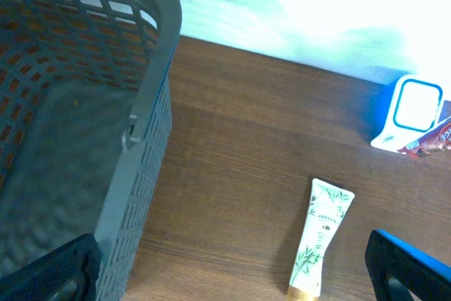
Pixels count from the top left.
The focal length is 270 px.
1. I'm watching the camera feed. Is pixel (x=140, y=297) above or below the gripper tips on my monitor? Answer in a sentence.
In the 2D image, pixel (x=140, y=297) is below the gripper tips.
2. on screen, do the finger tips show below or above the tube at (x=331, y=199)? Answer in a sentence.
In the photo, the finger tips are below the tube at (x=331, y=199).
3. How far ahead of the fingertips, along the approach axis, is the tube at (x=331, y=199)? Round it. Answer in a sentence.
The approach depth from the fingertips to the tube at (x=331, y=199) is about 33 cm.
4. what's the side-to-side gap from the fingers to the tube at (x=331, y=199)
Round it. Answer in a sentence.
Lining my fingers up with the tube at (x=331, y=199) takes a sideways move of 17 cm right.
